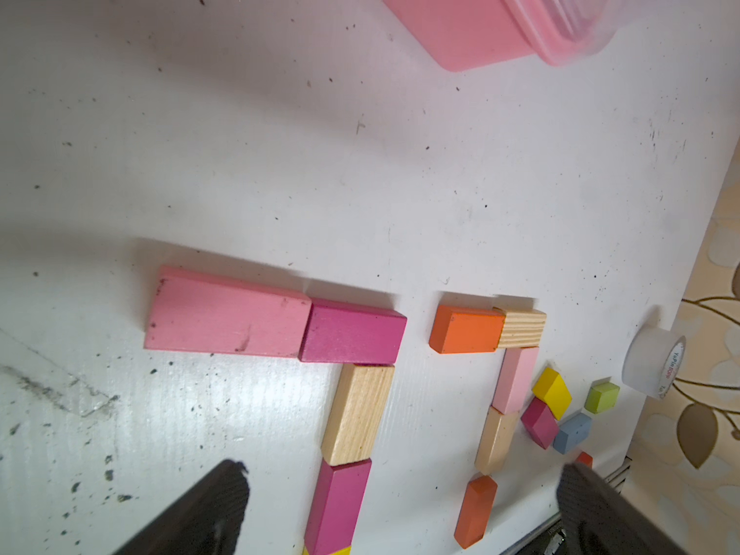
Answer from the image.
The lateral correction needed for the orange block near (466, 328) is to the right.
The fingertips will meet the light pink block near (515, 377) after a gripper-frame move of 4 inches right, 4 inches down and 6 inches forward.
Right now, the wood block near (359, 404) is 4 inches from the gripper tips.
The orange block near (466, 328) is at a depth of 9 inches.
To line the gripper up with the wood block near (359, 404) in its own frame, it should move 1 inch left and 2 inches down.
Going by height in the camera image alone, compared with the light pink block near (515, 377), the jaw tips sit lower.
